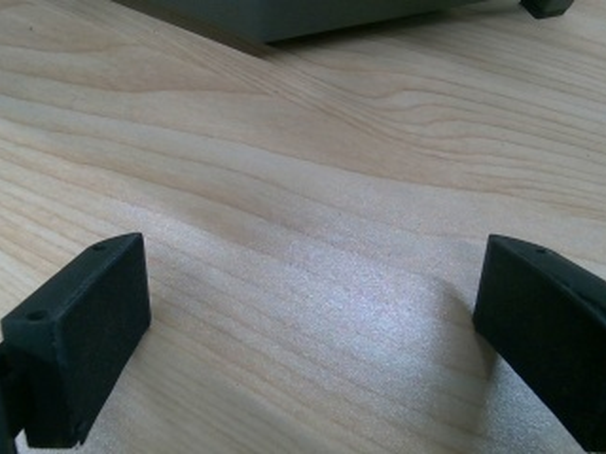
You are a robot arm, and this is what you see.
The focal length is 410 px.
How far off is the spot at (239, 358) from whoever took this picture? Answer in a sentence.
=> The spot at (239, 358) sits about 113 millimetres away.
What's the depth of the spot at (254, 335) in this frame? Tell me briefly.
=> Maybe 117 millimetres.
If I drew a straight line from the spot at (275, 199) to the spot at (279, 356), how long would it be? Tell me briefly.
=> Around 52 millimetres.
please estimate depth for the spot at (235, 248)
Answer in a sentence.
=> The camera is 130 millimetres from the spot at (235, 248).
